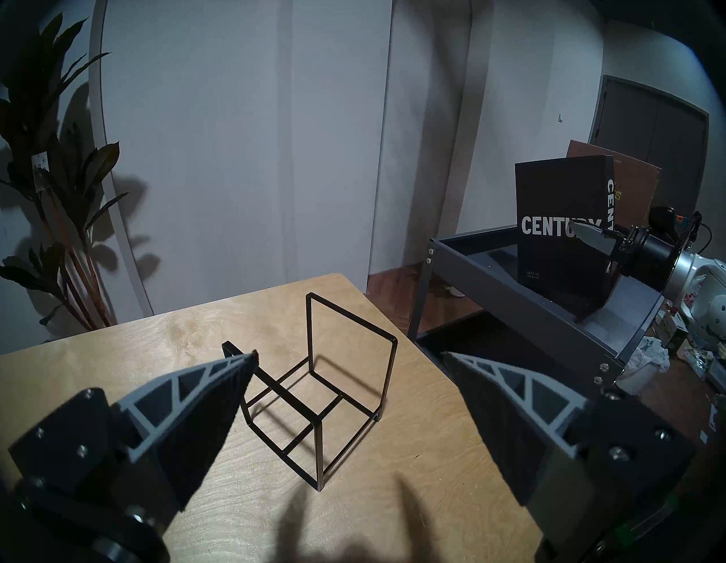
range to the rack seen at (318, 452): 0.212 m
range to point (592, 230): 0.317 m
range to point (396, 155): 1.756 m
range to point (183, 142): 1.120 m
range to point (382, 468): 0.289 m
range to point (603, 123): 2.910 m
